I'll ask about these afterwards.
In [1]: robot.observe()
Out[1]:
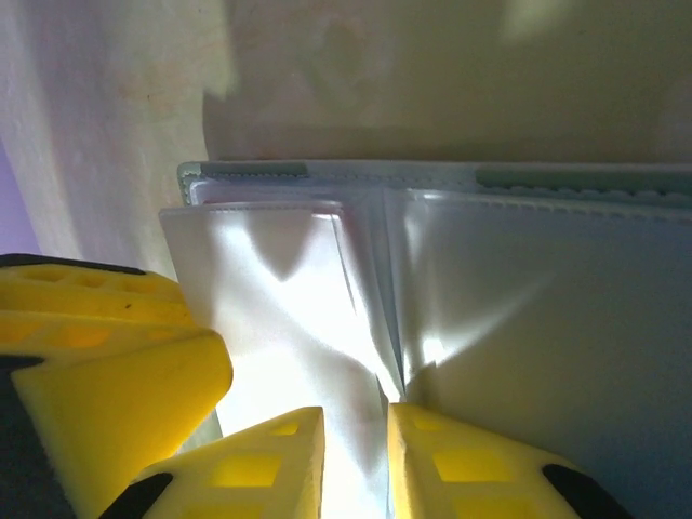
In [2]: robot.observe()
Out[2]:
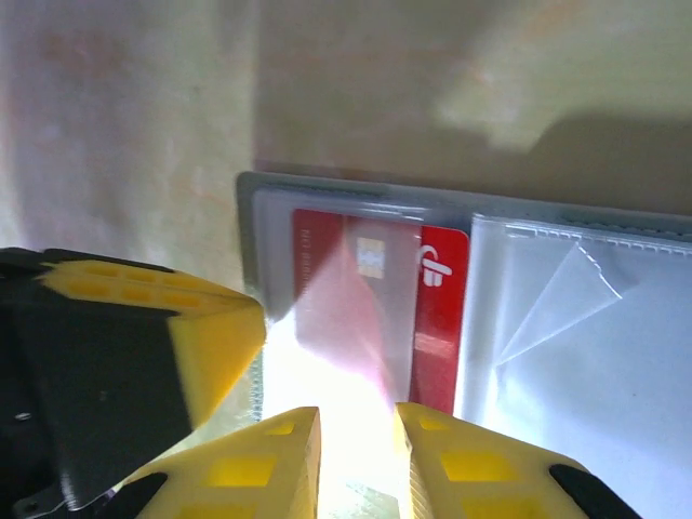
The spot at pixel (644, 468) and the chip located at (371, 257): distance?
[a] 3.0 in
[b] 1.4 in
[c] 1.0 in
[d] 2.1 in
a

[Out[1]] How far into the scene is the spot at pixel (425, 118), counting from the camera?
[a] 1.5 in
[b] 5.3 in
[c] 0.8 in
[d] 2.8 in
d

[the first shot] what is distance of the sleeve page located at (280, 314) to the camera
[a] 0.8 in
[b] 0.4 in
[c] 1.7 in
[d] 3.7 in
d

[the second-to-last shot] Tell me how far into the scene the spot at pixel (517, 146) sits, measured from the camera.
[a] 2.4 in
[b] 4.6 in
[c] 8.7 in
a

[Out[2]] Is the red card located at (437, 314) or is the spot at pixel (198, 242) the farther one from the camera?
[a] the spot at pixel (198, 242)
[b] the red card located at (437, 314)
a

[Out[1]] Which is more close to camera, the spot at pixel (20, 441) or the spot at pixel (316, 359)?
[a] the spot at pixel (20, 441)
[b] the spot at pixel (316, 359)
a

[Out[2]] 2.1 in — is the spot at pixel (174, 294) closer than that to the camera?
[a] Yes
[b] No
b

